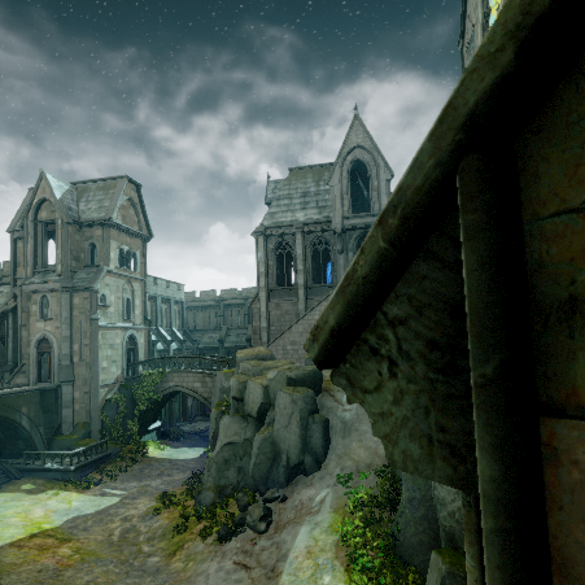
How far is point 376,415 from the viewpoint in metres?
0.94

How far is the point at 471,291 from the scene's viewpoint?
2.35 feet

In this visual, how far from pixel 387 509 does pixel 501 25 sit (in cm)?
1699

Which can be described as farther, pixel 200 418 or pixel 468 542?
pixel 200 418

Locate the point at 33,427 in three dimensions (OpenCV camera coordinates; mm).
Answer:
(-17769, 9270, 27855)

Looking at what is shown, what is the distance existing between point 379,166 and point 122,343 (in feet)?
84.6

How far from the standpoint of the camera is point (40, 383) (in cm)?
3189

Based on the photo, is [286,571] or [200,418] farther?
[200,418]

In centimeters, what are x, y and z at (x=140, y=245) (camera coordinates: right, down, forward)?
(-1430, -431, 3910)

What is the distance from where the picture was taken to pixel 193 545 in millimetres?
17085

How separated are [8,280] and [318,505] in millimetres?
35908

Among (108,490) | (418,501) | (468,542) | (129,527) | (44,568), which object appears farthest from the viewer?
(108,490)

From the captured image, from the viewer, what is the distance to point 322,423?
60.8 ft

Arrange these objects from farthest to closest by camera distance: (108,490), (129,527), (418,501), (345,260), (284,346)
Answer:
(345,260)
(284,346)
(108,490)
(129,527)
(418,501)

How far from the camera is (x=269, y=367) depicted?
23.7 meters

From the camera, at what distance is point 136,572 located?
16257 mm

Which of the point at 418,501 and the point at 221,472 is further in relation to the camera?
the point at 221,472

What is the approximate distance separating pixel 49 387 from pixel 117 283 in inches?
387

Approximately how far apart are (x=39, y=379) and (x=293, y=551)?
26.7m

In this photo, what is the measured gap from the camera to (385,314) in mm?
924

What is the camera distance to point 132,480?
26.7 m

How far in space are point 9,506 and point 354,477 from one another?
19.3 m

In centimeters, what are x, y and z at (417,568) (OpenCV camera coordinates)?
(377, 840, 1227)
